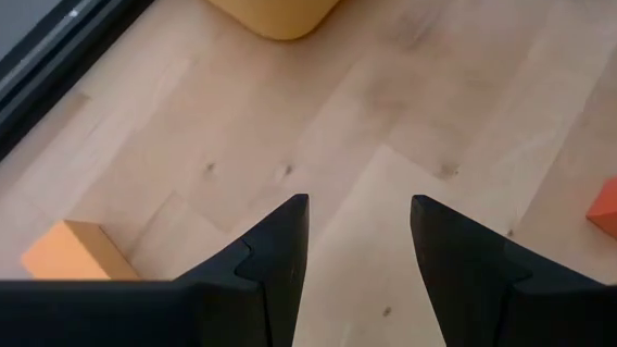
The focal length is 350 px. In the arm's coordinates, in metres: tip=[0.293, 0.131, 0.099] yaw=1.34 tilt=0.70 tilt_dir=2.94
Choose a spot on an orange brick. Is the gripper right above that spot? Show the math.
Orange brick: pixel (75, 253)
Going straight down, the gripper lands at: (350, 248)
Offset right in the picture ~ -0.149 m
Offset up in the picture ~ -0.004 m
Picture right, in the arm's axes = (cos(yaw), sin(yaw)) = (cos(1.34), sin(1.34)) = (0.229, 0.973)
Picture up, in the arm's axes = (-sin(yaw), cos(yaw)) = (-0.973, 0.229)
Move = offset right * picture right + offset up * picture up = -0.149 * (0.229, 0.973) + (-0.004) * (-0.973, 0.229) = (-0.030, -0.146) m
New position = tip + move = (0.293, 0.131) + (-0.030, -0.146) = (0.263, -0.015) m
Length of the move = sqrt((-0.030)**2 + (-0.146)**2) = 0.149 m
Lined up (within 0.02 m)? 0.149 >= 0.02, so no
